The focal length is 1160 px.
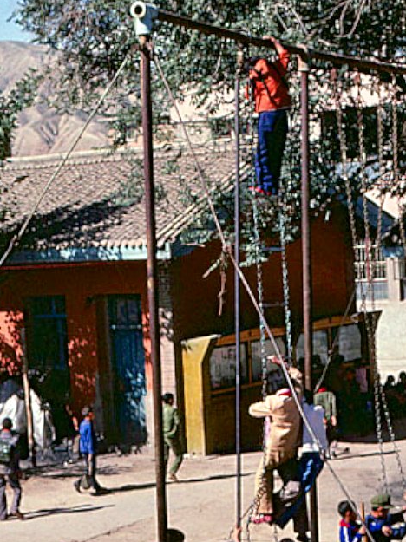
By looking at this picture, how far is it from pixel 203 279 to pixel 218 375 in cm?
186

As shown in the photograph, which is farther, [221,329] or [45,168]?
[45,168]

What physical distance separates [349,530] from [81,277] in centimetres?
1185

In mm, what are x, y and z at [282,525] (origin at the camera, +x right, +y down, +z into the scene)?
(704, 2259, 10211)

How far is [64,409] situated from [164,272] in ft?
11.8

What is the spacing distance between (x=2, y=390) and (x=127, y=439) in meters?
2.45

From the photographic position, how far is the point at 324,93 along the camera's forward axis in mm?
16120

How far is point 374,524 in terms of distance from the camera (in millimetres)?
10456

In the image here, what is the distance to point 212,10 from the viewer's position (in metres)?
16.0

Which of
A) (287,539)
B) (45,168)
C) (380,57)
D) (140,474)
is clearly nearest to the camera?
(287,539)

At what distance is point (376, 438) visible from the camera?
20896 millimetres

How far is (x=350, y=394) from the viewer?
21762 millimetres

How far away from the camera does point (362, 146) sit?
1486 cm

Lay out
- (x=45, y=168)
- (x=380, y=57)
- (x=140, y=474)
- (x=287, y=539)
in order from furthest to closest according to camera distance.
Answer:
(x=45, y=168) > (x=140, y=474) > (x=380, y=57) > (x=287, y=539)

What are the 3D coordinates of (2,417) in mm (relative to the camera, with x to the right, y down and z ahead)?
(-3378, 2465, 19476)

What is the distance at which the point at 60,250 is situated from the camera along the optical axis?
20.6 metres

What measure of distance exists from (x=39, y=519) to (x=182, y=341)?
5031 mm

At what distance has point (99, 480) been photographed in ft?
60.1

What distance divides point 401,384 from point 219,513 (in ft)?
29.3

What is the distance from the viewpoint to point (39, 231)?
71.5 feet

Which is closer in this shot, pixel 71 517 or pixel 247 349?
pixel 71 517

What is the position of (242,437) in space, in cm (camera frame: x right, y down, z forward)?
(71, 301, 2092)

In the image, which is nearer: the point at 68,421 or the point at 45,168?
the point at 68,421
